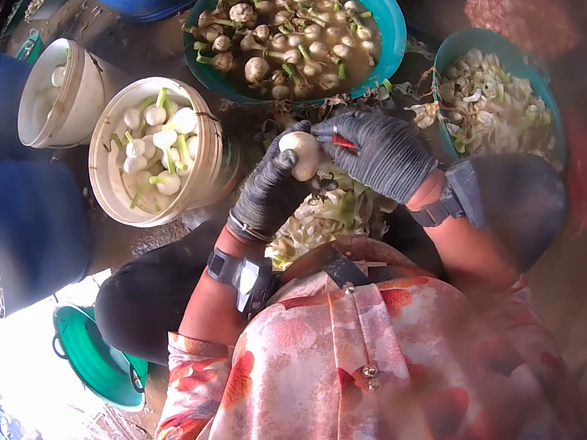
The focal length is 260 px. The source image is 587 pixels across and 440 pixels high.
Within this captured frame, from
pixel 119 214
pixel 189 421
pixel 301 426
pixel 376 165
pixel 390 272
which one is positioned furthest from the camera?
pixel 119 214

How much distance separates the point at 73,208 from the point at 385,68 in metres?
1.177

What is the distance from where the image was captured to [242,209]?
295mm

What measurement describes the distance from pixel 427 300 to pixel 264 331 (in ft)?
0.499

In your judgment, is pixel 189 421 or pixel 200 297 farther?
pixel 200 297

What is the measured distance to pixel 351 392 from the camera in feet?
0.453

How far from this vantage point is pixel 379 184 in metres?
0.259

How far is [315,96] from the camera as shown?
22.16 inches

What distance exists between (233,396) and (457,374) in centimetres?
17.4

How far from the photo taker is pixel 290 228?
632mm

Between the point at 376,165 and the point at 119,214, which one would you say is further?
the point at 119,214

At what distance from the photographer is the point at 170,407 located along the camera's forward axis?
0.191 m

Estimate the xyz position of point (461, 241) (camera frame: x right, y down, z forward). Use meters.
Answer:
(0.184, 0.022, 0.235)

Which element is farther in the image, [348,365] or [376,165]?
[376,165]

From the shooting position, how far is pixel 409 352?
16.4cm

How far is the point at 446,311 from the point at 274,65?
621mm

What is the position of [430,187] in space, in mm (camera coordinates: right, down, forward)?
(144, -35, 242)

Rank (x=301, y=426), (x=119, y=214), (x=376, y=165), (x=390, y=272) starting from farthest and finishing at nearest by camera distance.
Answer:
1. (x=119, y=214)
2. (x=390, y=272)
3. (x=376, y=165)
4. (x=301, y=426)

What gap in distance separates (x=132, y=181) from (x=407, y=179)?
22.78 inches

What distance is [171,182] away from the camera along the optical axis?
481 millimetres

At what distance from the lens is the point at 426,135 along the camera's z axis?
0.628 metres

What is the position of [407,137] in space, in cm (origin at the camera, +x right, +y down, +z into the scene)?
(12.0, -8.7, 24.1)

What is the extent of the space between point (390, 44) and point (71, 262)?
1.371m
